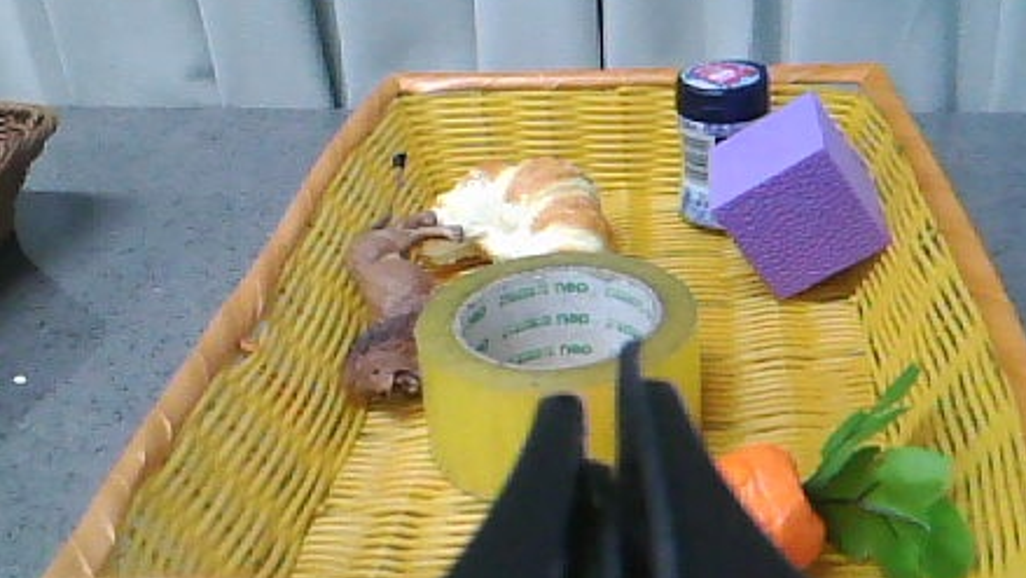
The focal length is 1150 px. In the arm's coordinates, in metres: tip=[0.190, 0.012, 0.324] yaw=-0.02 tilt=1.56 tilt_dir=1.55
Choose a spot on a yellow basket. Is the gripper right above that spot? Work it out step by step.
Yellow basket: pixel (202, 403)
Spot straight below the gripper: below the picture
Error right in the picture ≈ -0.146 m
Error up in the picture ≈ 0.243 m
Picture right, in the arm's axes = (cos(yaw), sin(yaw)) = (cos(-0.02), sin(-0.02)) = (1.000, -0.020)
Picture up, in the arm's axes = (-sin(yaw), cos(yaw)) = (0.020, 1.000)
Move = error right · picture right + error up · picture up = -0.146 · (1.000, -0.020) + 0.243 · (0.020, 1.000) = (-0.141, 0.246) m
Target = tip + move = (0.190, 0.012) + (-0.141, 0.246) = (0.049, 0.258) m
Length of the move = √((-0.141)² + 0.246²) = 0.284 m
Lined up (within 0.02 m)? 0.284 ≥ 0.02, so no
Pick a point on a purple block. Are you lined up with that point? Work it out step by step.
Purple block: pixel (800, 197)
Spot straight below the gripper: below the picture
Error right in the picture ≈ 0.082 m
Error up in the picture ≈ 0.375 m
Picture right, in the arm's axes = (cos(yaw), sin(yaw)) = (cos(-0.02), sin(-0.02)) = (1.000, -0.020)
Picture up, in the arm's axes = (-sin(yaw), cos(yaw)) = (0.020, 1.000)
Move = error right · picture right + error up · picture up = 0.082 · (1.000, -0.020) + 0.375 · (0.020, 1.000) = (0.089, 0.373) m
Target = tip + move = (0.190, 0.012) + (0.089, 0.373) = (0.279, 0.385) m
Length of the move = √(0.089² + 0.373²) = 0.383 m
Lined up (within 0.02 m)? 0.383 ≥ 0.02, so no
